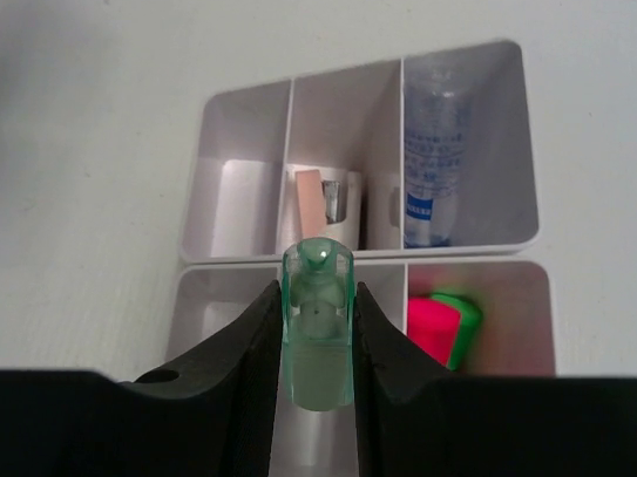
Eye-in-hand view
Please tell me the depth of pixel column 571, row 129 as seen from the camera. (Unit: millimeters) Approx. 341 mm
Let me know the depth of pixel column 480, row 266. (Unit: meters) Approx. 0.173 m
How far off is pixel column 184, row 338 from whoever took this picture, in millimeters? Approx. 237 mm
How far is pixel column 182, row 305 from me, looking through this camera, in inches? Approx. 8.8 in
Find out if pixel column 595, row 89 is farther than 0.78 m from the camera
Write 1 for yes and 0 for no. 0
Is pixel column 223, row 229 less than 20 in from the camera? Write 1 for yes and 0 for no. 1
